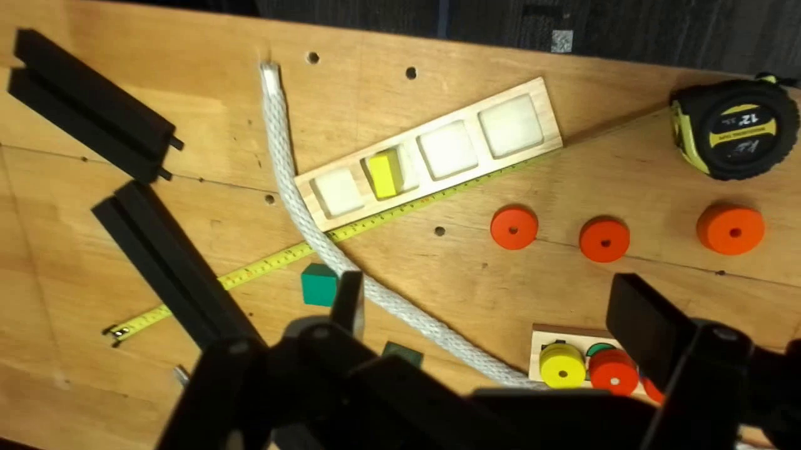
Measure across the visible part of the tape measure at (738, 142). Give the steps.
True size ≈ 6.2 cm
Edges: (730, 80), (744, 179)
Size in pixels = √((744 - 730)² + (179 - 80)²) = 100 px
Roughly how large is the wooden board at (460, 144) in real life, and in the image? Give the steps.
True size ≈ 21.7 cm
Edges: (305, 202), (553, 111)
Size in pixels = √((553 - 305)² + (202 - 111)²) = 264 px
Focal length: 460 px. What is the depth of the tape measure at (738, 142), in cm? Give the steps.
Distance = focal length · true size / size in pixels = 460 · 6.2 / 100 = 28.5 cm
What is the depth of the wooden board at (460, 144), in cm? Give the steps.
Distance = focal length · true size / size in pixels = 460 · 21.7 / 264 = 37.8 cm
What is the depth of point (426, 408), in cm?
8.2
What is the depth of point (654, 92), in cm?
31.6
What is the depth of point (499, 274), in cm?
39.7
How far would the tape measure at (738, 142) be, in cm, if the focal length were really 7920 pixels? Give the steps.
Distance = focal length · true size / size in pixels = 7920 · 6.2 / 100 = 491.0 cm
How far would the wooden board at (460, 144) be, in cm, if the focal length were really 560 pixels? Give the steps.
Distance = focal length · true size / size in pixels = 560 · 21.7 / 264 = 46.0 cm
